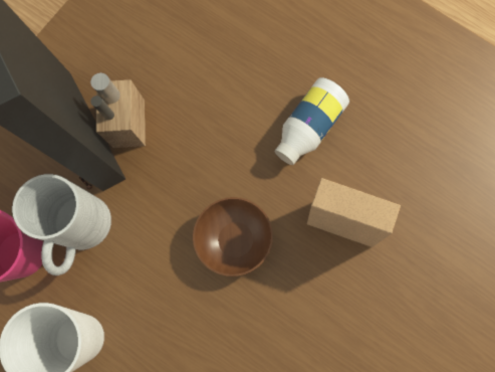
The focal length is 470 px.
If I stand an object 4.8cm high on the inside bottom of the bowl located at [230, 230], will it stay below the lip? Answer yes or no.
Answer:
no
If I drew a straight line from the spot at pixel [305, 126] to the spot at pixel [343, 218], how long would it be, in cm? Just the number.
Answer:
14.4
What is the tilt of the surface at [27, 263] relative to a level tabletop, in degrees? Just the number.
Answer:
80
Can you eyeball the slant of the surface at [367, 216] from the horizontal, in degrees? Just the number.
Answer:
0
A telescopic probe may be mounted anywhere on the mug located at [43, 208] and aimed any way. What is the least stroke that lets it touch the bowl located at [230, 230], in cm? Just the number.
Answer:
11.6
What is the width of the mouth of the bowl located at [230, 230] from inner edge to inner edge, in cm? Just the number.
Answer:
9.4
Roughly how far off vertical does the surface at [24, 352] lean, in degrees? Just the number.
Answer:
8
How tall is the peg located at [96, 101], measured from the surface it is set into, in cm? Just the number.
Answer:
4.0
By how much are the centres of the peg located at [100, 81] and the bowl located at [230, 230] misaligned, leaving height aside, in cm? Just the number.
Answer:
22.9
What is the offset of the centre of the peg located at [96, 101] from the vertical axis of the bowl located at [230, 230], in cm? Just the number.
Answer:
21.1
